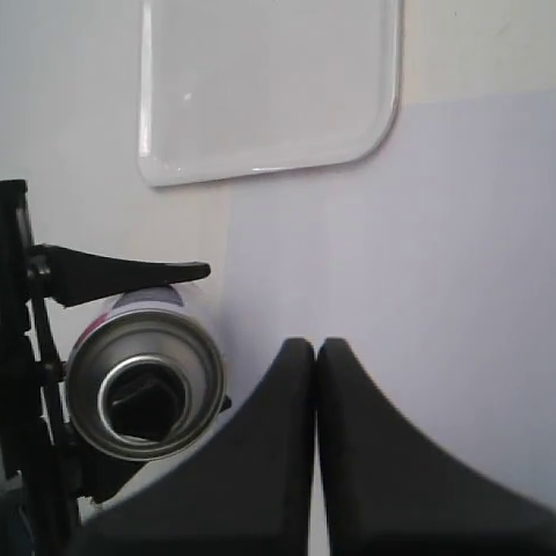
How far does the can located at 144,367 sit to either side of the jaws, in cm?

Left: 6.7cm.

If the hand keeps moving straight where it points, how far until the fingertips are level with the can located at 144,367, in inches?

4.1in.

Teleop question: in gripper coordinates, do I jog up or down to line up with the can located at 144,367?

Down.

